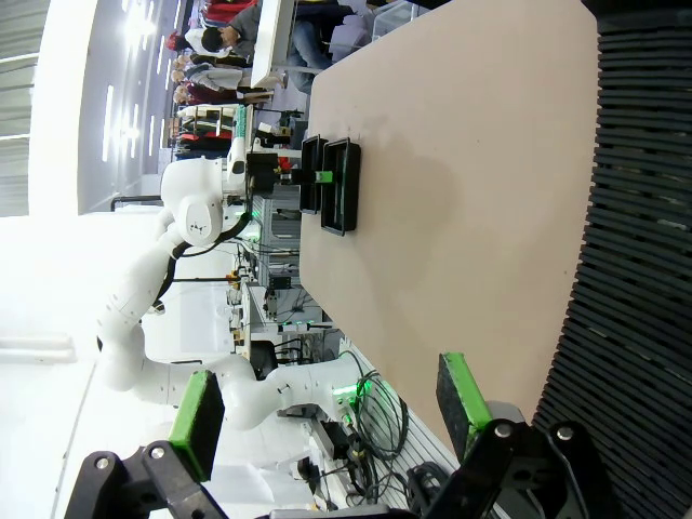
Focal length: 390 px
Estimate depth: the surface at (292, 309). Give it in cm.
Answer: Close to 361.3 cm.
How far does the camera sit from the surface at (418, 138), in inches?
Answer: Maybe 21.1 in.
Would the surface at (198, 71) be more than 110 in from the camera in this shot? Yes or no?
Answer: Yes
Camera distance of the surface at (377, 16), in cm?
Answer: The surface at (377, 16) sits about 220.9 cm away.
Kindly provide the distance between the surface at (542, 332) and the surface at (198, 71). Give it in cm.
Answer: Around 604.4 cm.
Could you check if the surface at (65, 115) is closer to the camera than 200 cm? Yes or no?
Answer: No
